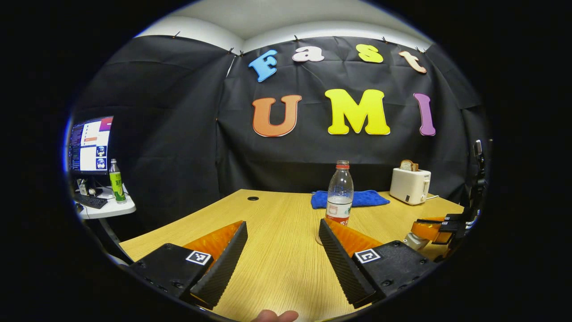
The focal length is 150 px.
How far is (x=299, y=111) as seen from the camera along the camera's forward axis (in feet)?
2.350

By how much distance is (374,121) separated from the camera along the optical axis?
1.977ft

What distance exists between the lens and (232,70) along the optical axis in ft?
2.779

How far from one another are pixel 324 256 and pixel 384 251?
22.6 centimetres

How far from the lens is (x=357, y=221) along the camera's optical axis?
37.4cm

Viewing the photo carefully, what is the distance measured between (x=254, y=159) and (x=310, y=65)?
76.3cm

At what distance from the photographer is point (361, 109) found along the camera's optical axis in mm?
614

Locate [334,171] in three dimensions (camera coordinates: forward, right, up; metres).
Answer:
(0.664, 0.241, -0.037)

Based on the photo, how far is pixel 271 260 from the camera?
0.223 metres

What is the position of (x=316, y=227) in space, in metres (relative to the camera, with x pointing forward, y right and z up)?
(0.364, 0.089, -0.206)

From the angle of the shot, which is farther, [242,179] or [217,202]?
[242,179]

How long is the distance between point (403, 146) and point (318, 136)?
489 millimetres

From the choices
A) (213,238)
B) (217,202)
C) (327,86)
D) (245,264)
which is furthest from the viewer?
(327,86)

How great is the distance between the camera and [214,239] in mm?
99

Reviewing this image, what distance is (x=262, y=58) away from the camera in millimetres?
816

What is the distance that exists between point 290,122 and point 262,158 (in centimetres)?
26.4

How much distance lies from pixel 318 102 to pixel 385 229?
0.711 m

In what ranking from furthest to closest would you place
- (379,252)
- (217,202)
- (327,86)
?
(327,86), (217,202), (379,252)

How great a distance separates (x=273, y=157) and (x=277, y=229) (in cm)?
46.1

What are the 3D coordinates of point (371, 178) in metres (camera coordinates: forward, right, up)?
(0.627, 0.433, -0.082)

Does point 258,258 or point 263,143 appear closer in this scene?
point 258,258

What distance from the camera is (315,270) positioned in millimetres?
186

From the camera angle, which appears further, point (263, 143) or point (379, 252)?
point (263, 143)
